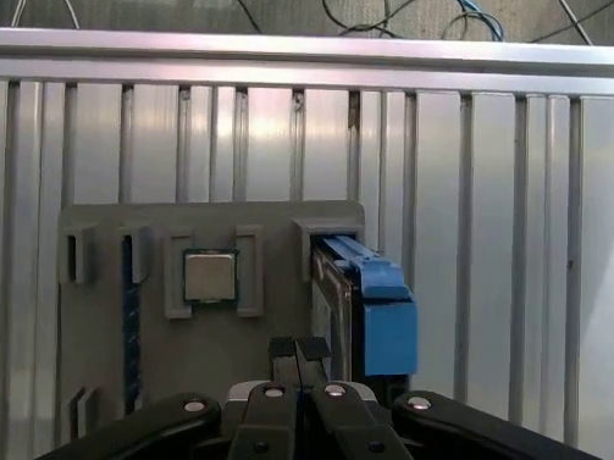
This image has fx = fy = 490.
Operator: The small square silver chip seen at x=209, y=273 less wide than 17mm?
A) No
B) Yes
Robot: A) No
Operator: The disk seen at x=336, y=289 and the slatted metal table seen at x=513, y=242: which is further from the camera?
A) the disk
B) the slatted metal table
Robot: B) the slatted metal table
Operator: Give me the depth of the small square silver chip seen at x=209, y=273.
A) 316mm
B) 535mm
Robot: A) 316mm
